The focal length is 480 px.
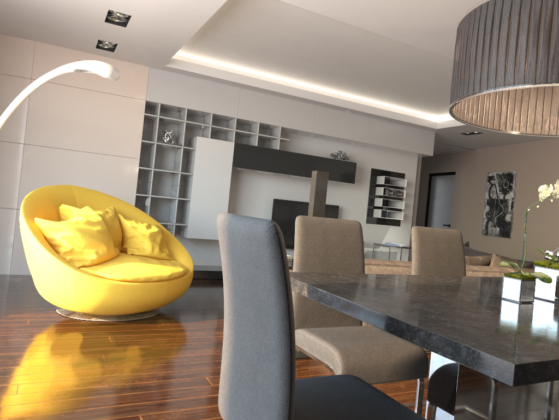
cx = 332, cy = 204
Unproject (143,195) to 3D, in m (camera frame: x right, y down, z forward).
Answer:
(-2.25, -0.12, 5.73)

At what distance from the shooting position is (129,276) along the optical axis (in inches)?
140

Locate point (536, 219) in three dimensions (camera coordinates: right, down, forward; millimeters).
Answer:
(3304, 223, 7777)

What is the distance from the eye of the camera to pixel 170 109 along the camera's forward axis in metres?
6.11

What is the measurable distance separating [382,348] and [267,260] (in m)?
1.07

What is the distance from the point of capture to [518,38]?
1429 millimetres

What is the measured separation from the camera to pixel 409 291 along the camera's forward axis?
1568 millimetres

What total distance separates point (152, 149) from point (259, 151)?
135 cm

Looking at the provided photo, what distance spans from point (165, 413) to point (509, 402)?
5.01ft

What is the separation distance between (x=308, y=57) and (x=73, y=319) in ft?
11.4

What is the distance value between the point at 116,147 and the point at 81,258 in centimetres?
239

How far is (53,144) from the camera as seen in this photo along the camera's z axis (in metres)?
5.24

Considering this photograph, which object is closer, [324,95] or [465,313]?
[465,313]

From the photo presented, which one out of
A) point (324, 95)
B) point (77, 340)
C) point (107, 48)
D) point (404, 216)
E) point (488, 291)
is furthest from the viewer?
point (404, 216)

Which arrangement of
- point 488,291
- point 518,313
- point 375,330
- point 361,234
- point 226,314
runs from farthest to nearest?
1. point 361,234
2. point 375,330
3. point 488,291
4. point 518,313
5. point 226,314

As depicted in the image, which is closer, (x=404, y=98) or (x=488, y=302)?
(x=488, y=302)

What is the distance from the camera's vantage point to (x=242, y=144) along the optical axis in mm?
6329

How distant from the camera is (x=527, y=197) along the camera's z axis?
8.00m

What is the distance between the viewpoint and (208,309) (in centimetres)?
441

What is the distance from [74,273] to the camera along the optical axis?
3296 mm

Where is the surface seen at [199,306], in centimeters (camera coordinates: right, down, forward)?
(-124, 94, 448)

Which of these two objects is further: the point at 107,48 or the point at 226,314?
the point at 107,48

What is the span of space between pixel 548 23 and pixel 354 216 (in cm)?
640
